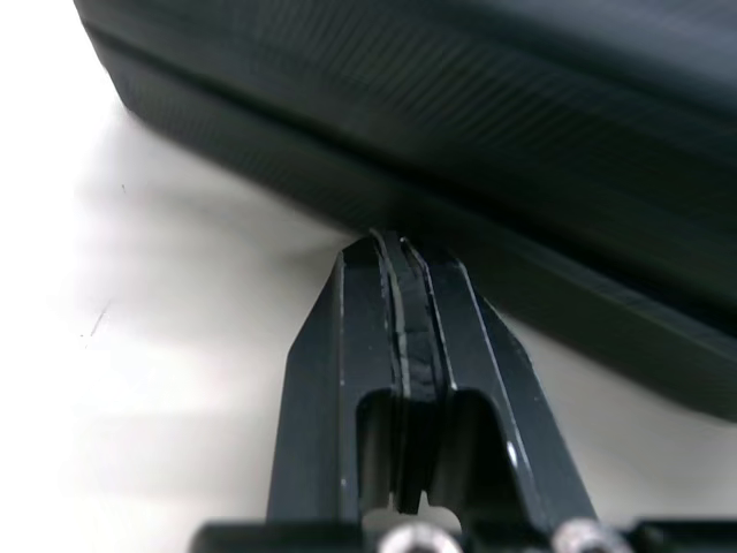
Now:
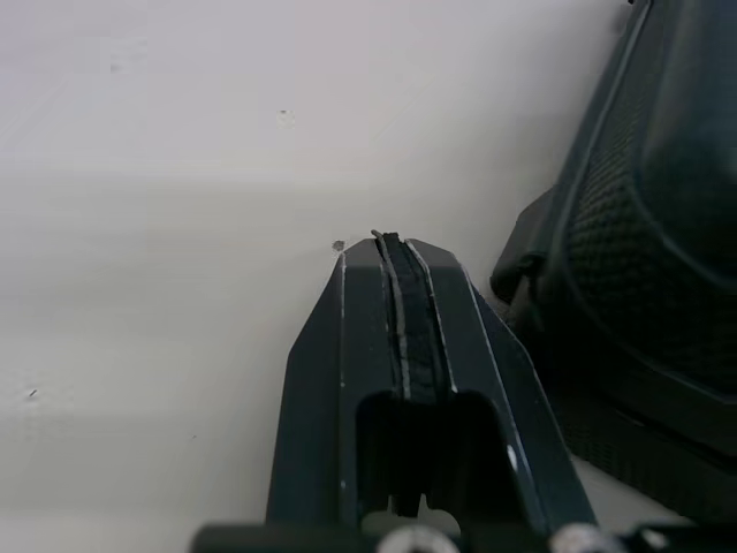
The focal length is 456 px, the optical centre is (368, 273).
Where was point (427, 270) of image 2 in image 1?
on the gripper
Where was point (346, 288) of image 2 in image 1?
on the gripper
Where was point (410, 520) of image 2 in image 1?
on the gripper
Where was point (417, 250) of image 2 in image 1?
on the gripper
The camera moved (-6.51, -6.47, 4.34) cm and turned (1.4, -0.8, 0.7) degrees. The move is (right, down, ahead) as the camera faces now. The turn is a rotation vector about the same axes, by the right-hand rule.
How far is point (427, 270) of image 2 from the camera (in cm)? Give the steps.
Match in image 1: it moves with the camera, so can't triangulate
Depth ≈ 6.9 cm
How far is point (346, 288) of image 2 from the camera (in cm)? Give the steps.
Match in image 1: it moves with the camera, so can't triangulate
Depth ≈ 6.7 cm
